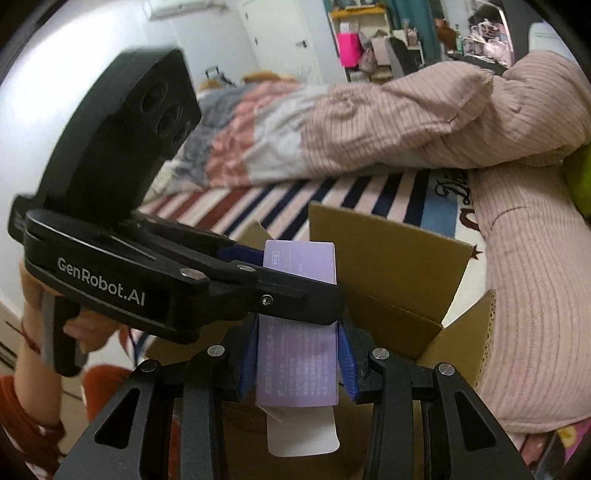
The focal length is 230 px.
Question: Is the point at x=287, y=154 in excess of 40 inches from the lens?
Answer: no

Question: camera to the point at x=429, y=177 distance pls
Answer in inches. Roughly is fine.
Answer: 17 inches

Question: What's the distance to the point at x=396, y=123 from the camera position (inches)? Roughly is fine.
Answer: 13 inches

